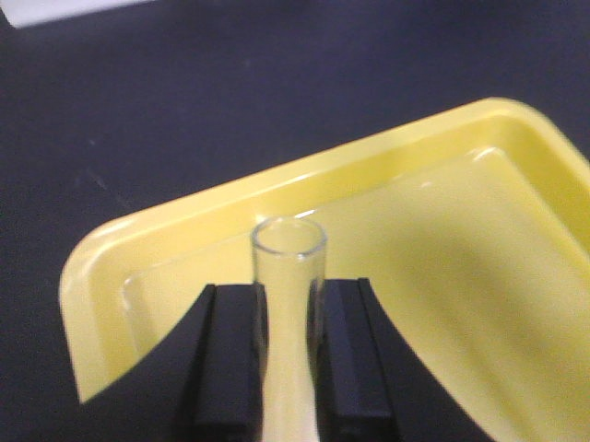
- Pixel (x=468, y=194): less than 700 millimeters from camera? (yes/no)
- yes
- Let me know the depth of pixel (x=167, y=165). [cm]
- roughly 31.9 centimeters
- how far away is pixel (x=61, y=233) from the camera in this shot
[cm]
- roughly 28.6 centimeters
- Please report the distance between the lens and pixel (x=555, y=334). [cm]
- roughly 27.7 centimeters
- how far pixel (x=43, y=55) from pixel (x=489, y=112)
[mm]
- roughly 342 millimeters
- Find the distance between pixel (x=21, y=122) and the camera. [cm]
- roughly 32.9 centimeters
